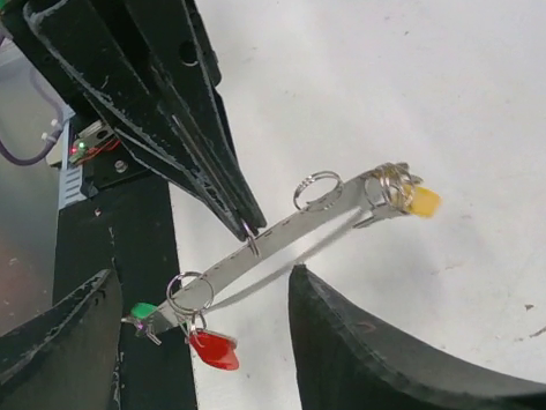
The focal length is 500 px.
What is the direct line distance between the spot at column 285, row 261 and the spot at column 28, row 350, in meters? about 0.326 m
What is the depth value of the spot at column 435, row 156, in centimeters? about 42.6 cm
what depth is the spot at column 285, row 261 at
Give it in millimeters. about 401 mm
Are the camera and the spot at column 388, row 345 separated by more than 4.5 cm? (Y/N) Y
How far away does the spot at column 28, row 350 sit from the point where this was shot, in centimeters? about 7.9 cm
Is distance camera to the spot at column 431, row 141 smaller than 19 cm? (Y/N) N
